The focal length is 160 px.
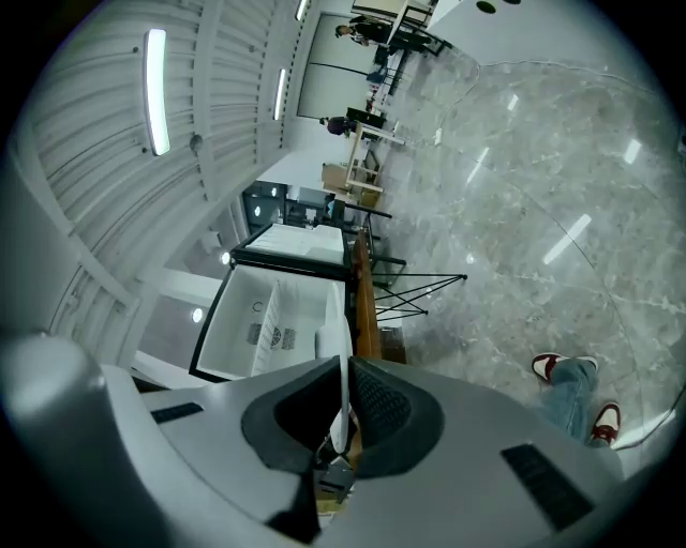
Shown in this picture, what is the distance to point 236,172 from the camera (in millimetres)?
3414

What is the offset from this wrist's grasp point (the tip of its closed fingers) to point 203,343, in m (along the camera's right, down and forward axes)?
(-0.497, 0.189, 0.344)

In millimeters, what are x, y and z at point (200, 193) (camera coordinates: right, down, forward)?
(-2917, -1712, 2467)

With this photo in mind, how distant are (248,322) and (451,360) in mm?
1581

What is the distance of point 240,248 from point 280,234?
28.1cm

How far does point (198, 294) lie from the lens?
1607 millimetres

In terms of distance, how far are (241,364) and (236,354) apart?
50 mm

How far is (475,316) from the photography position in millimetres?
1056

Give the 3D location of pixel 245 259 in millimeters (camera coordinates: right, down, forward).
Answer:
(-450, -78, 684)

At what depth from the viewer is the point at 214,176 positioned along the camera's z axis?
7.997ft

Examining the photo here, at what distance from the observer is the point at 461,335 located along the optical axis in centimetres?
114.5

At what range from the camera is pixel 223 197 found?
285.7cm

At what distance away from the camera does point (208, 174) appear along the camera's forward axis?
2.347 meters

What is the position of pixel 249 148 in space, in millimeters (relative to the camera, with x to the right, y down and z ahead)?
(-2742, -3759, 3602)

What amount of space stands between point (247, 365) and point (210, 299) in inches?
63.90

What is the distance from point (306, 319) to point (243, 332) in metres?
0.296

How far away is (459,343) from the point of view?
3.767 ft

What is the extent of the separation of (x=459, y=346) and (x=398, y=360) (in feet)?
2.867

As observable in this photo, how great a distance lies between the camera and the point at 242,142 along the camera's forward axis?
320.1 cm
